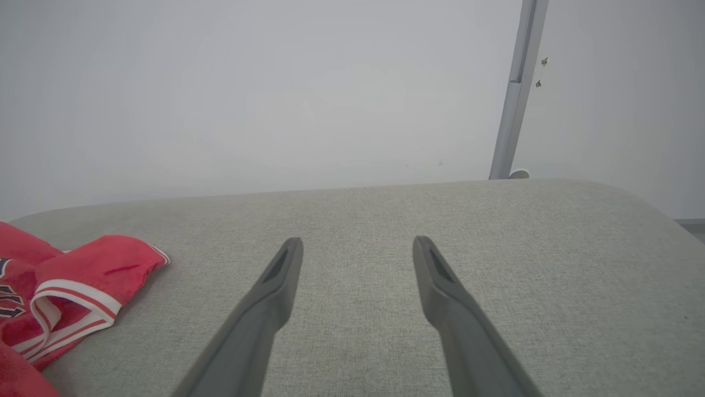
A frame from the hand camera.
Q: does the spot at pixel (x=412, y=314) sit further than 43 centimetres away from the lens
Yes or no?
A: No
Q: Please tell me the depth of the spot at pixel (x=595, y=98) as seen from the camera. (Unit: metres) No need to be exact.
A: 0.52 metres
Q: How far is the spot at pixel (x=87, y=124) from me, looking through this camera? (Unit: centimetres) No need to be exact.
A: 54 centimetres
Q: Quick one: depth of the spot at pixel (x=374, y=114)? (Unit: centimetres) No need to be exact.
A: 52 centimetres
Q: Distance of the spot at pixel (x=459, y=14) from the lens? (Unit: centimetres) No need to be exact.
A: 42 centimetres
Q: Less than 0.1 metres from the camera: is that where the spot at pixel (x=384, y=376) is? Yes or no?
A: No
